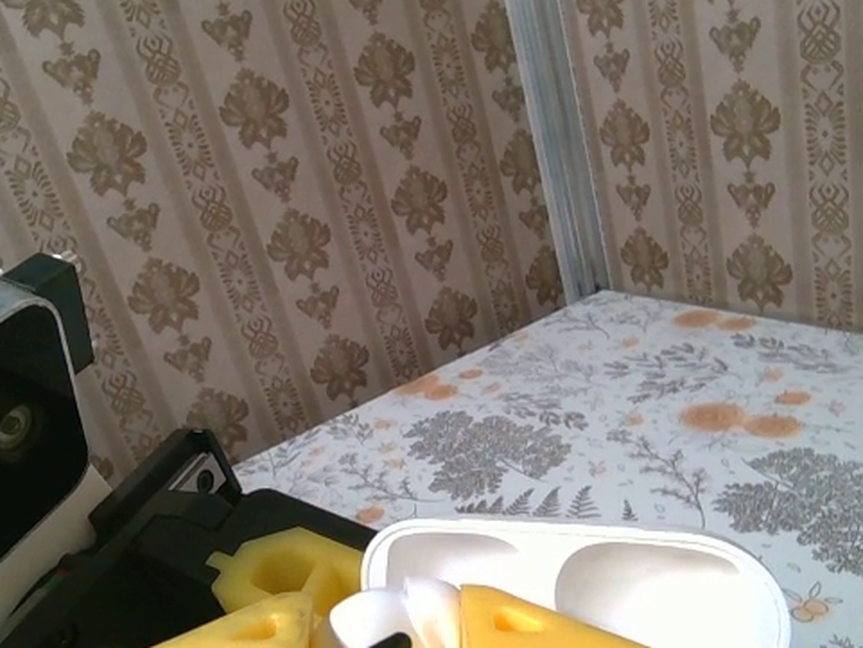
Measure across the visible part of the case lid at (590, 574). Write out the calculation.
Actual span ≈ 5.4 cm
Opposite edges: (394, 524), (788, 626)
Span in pixels = √((788 − 394)² + (626 − 524)²) = 407 px
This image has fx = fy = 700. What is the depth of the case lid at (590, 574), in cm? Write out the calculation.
Depth = focal length × actual span ÷ span in pixels = 700 × 5.4 ÷ 407 = 9.3 cm
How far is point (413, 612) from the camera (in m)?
0.085
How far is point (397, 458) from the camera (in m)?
0.569
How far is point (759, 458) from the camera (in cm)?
43.3
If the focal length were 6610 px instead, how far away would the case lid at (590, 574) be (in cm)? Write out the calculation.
Depth = focal length × actual span ÷ span in pixels = 6610 × 5.4 ÷ 407 = 87.7 cm
